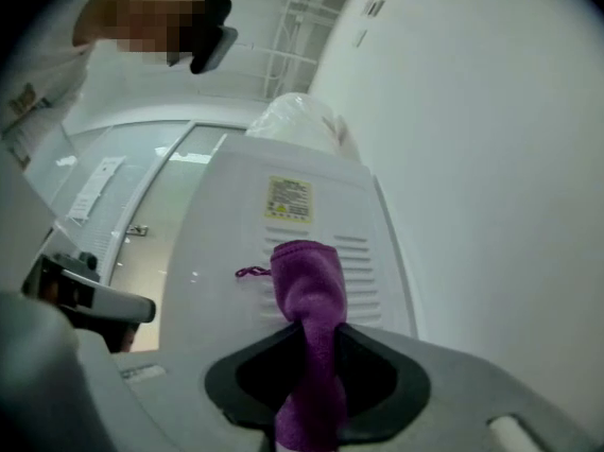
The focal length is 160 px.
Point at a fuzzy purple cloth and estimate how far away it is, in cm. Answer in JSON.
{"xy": [307, 279], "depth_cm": 10.5}
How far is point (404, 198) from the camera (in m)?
0.227
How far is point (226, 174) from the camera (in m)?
0.178
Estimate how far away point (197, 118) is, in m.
1.297
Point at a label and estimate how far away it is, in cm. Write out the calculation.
Position in the image: (289, 200)
Endpoints: (266, 196), (312, 204)
Size in the image = sqrt((312 - 266)^2 + (204 - 196)^2) = 47 px
True size: about 5.8 cm
Depth = focal length * true size / size in the image = 160 * 5.8 / 47 = 19.7 cm
